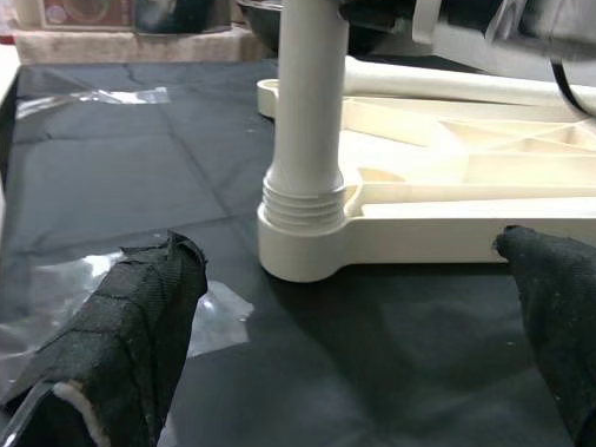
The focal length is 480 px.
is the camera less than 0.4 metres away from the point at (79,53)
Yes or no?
no
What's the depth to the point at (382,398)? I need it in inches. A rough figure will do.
Relative to the camera, the point at (382,398) sits at a depth of 8 inches.
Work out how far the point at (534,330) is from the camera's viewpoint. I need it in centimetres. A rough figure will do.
Seen from the camera, the point at (534,330) lies at a depth of 9 centimetres.
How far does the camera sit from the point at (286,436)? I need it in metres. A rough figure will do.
The camera is separated from the point at (286,436) by 0.19 metres.
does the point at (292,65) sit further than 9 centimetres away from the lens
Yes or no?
yes
